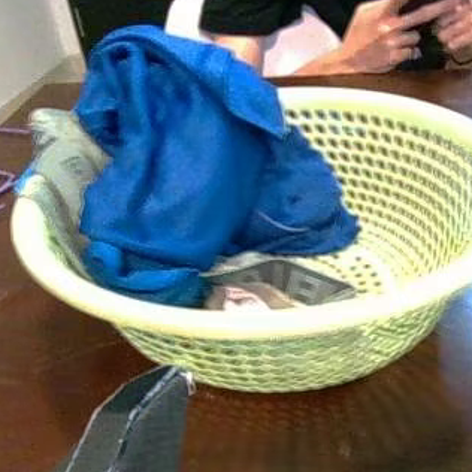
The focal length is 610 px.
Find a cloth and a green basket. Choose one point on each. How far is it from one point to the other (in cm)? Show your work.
Cloth: at (206, 178), depth ≈ 38.5 cm
Green basket: at (432, 181), depth ≈ 42.8 cm
Difference in the image plane ≈ 15.1 cm
Depth difference = 42.8 - 38.5 = 4.3 cm
Straight-line distance = √(difference in the image plane² + depth difference²) = √(15.1² + 4.3²) = 15.7 cm
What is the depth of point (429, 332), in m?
0.359
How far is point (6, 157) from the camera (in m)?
0.632
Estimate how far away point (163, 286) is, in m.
0.371
